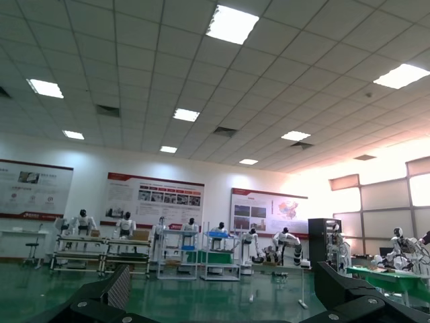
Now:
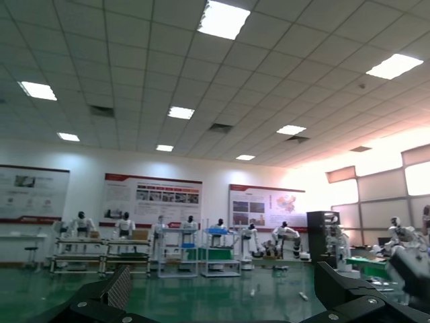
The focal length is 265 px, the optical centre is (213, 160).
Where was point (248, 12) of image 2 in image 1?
[257, 18]
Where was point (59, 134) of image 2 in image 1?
[64, 131]
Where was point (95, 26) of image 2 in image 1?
[105, 27]
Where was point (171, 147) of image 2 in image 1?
[175, 149]
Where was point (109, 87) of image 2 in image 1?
[116, 87]
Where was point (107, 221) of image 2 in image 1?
[109, 220]
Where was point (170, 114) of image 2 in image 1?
[175, 116]
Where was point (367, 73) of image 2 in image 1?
[375, 81]
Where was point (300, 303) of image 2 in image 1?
[299, 311]
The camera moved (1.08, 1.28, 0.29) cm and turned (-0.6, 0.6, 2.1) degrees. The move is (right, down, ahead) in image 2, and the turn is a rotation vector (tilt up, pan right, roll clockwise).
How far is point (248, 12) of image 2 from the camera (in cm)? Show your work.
In image 1: (257, 18)
Lens distortion: small
With the camera's turn undone = (257, 18) rotated by (0.6, -0.6, -2.1) degrees = (249, 13)
Parallax in x = 249 - 248 = 1 px, too small to triangulate
Estimated depth ≈ 318.5 cm
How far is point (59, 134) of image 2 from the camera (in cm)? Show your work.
In image 1: (64, 131)
Lens distortion: small
With the camera's turn undone = (64, 131) rotated by (0.6, -0.6, -2.1) degrees = (59, 134)
Parallax in x = 59 - 59 = 0 px, too small to triangulate
Estimated depth ≈ 735.3 cm
